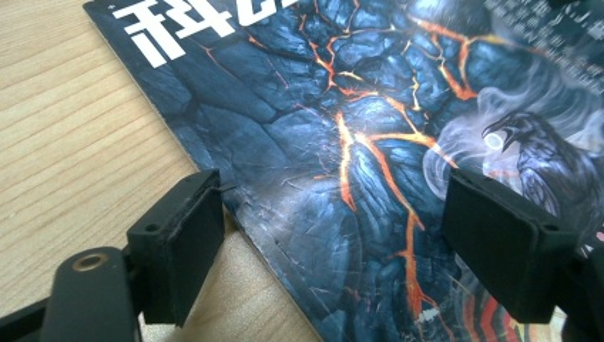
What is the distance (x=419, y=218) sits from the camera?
0.10 meters

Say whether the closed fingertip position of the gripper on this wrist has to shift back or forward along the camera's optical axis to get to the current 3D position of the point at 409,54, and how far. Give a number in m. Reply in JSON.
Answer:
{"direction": "forward", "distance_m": 0.025}

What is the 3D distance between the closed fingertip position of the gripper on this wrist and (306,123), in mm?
27

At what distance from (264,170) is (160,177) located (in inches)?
1.48

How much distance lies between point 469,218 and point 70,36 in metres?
0.17

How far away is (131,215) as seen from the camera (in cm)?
10.2

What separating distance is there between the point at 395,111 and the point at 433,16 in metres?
0.07

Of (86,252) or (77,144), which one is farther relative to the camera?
(77,144)

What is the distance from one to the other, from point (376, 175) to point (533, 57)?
0.10 m

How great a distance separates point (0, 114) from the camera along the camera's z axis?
116 mm

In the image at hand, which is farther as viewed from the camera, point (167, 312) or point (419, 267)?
point (419, 267)

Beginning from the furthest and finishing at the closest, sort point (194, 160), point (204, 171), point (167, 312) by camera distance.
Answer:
point (194, 160)
point (204, 171)
point (167, 312)

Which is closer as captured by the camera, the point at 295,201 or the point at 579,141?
the point at 295,201

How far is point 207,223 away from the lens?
0.254 ft

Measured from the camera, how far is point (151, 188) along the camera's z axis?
0.352 feet

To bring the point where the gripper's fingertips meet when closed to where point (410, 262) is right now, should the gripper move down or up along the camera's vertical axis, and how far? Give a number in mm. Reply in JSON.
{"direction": "down", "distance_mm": 21}

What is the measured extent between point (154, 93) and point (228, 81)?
0.093ft

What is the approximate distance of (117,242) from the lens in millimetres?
98

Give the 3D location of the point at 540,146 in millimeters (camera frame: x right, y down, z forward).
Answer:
(94, -10, 120)

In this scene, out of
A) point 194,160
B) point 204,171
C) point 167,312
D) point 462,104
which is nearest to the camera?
point 167,312

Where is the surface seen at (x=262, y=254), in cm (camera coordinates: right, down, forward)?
(-1.2, 2.5, 9.4)

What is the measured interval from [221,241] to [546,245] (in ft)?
0.27

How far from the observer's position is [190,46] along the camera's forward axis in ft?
0.43

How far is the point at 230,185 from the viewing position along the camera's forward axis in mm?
103

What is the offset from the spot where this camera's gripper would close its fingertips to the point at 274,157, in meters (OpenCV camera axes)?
(-0.019, -0.012, -0.004)

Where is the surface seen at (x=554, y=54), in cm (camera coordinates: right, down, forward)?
(11.5, -5.3, 14.0)

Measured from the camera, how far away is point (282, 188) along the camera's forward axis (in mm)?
104
